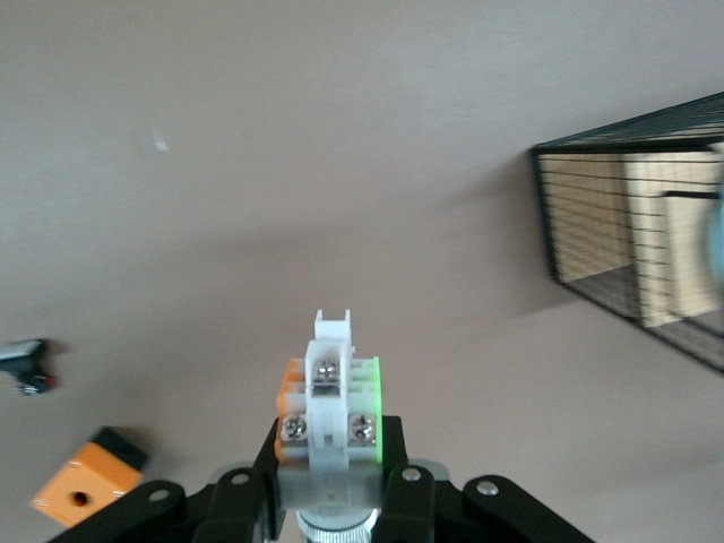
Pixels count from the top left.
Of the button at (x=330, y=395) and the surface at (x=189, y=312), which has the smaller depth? the button at (x=330, y=395)
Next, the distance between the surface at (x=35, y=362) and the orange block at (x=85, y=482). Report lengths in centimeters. 14.3 centimeters
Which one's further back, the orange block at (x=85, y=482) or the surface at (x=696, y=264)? the orange block at (x=85, y=482)
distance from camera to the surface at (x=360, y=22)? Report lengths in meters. 0.431 meters
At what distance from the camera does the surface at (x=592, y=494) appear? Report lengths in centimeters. 61.0 centimeters
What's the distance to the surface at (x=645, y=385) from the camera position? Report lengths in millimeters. 567 millimeters
